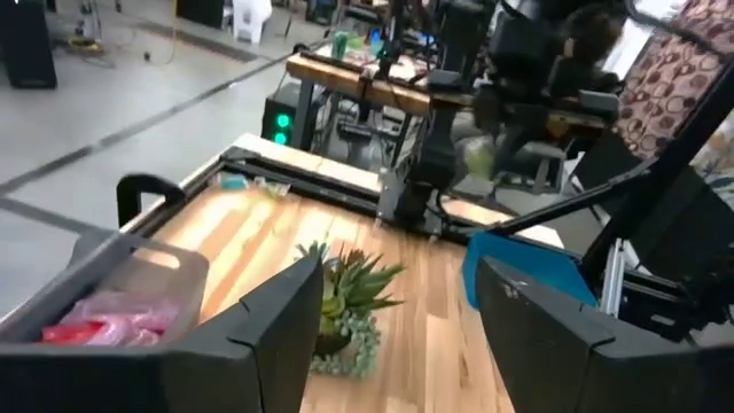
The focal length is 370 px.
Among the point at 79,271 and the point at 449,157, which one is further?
the point at 449,157

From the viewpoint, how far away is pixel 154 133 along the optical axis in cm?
250.1

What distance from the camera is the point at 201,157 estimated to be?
241.2cm

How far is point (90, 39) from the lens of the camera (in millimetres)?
3385

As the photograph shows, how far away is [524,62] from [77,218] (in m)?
2.012

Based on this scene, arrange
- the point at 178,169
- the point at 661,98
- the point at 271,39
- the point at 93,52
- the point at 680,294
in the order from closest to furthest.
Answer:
the point at 680,294 → the point at 178,169 → the point at 661,98 → the point at 93,52 → the point at 271,39

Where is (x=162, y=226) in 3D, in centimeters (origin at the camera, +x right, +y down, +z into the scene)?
(-30.4, 2.5, 54.2)

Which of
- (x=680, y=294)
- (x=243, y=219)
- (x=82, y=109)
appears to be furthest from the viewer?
(x=82, y=109)

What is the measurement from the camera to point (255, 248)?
559 mm

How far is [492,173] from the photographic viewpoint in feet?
1.240

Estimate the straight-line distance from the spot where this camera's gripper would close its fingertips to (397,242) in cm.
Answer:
56.2

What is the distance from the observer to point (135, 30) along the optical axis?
13.509 ft

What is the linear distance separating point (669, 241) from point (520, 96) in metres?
2.771

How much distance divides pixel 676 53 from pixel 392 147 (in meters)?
2.410

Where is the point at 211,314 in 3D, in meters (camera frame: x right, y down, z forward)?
(-0.189, 0.126, 0.444)

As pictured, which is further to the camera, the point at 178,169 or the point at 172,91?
the point at 172,91

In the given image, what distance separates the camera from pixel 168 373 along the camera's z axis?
0.114 feet

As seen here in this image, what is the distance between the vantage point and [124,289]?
1.398 ft

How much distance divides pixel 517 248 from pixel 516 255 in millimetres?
13

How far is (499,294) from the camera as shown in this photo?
90mm

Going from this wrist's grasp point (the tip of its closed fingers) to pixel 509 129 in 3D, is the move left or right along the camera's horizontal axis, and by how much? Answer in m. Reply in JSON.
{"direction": "right", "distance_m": 0.130}

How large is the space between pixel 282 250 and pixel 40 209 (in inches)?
69.09

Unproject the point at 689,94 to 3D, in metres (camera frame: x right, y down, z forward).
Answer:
(2.401, -0.861, 2.751)

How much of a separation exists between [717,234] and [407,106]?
197.7 cm

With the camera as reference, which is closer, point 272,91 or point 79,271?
point 79,271

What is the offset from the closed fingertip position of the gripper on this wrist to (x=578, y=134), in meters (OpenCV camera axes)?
(0.201, -0.095, 0.263)

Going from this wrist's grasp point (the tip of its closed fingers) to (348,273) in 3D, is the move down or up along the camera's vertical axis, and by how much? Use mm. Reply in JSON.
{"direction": "down", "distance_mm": 55}
